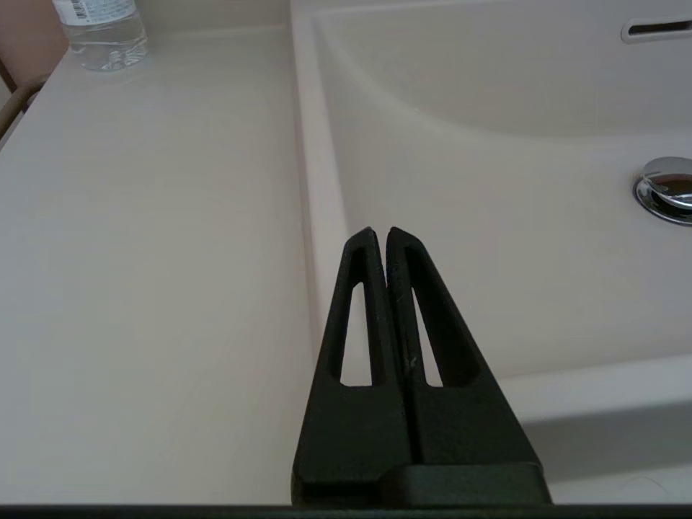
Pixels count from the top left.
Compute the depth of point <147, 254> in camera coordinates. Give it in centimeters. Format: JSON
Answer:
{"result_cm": 28.3}
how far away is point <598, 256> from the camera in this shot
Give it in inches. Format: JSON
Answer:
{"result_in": 13.5}
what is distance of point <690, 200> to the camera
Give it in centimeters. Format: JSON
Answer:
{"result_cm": 36.4}
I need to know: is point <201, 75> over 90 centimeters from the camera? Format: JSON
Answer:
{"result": false}
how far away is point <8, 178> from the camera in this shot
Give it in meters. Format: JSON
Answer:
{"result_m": 0.336}
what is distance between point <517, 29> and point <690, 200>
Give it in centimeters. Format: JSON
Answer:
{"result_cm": 19.5}
